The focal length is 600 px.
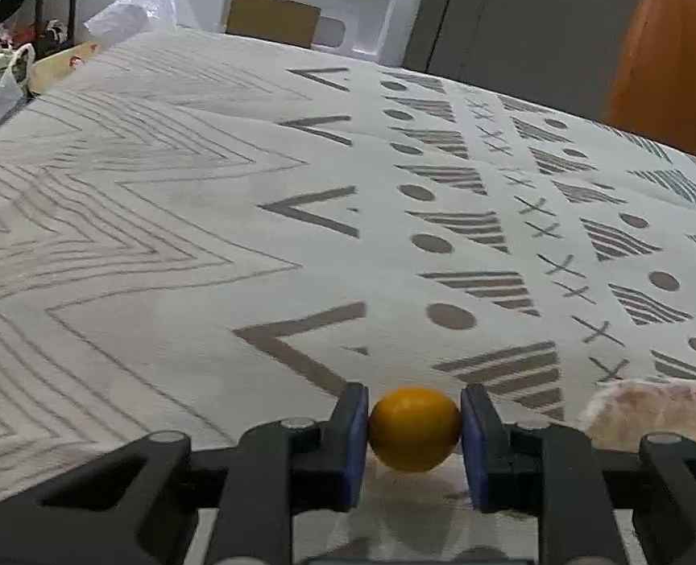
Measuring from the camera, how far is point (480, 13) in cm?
147.5

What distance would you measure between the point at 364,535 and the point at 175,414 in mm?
61

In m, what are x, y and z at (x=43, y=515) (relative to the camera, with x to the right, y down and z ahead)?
(-0.041, 0.031, 0.068)

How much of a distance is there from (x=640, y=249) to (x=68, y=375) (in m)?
0.268

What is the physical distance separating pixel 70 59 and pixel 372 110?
4.710ft

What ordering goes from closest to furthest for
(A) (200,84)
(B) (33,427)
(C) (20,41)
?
(B) (33,427) < (A) (200,84) < (C) (20,41)

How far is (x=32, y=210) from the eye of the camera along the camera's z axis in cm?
21.6

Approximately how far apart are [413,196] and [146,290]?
0.458 ft

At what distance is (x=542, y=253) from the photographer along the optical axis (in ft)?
0.875

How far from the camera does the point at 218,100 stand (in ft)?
1.067

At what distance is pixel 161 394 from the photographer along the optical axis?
0.542 ft

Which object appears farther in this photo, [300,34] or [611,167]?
[300,34]

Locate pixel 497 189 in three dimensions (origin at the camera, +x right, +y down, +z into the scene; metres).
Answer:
(0.078, -0.049, 0.305)

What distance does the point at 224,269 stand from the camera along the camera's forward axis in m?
0.211

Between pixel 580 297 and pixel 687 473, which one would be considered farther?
pixel 580 297

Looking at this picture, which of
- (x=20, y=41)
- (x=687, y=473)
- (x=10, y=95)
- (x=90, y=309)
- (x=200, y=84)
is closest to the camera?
(x=687, y=473)

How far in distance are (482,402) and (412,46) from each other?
157.8 centimetres

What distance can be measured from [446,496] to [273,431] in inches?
3.23

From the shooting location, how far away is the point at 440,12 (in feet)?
4.870

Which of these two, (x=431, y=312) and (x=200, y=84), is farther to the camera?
(x=200, y=84)

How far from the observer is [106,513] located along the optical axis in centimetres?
7.1

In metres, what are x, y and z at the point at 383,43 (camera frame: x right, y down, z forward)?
(0.085, -0.646, 1.534)

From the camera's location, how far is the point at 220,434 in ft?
0.524
